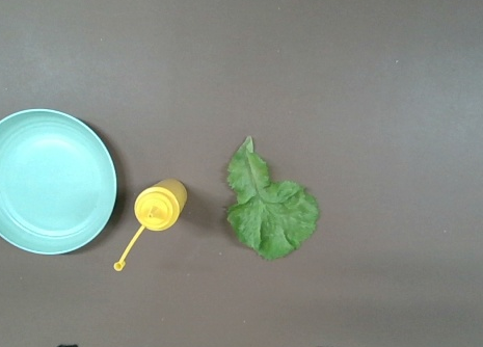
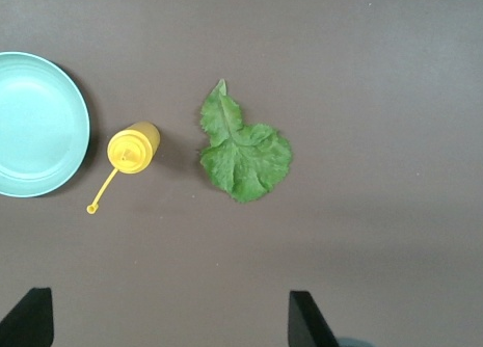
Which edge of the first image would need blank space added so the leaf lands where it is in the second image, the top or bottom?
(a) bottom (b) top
(a) bottom
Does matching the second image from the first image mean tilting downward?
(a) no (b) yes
(b) yes
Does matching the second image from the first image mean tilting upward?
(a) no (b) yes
(a) no
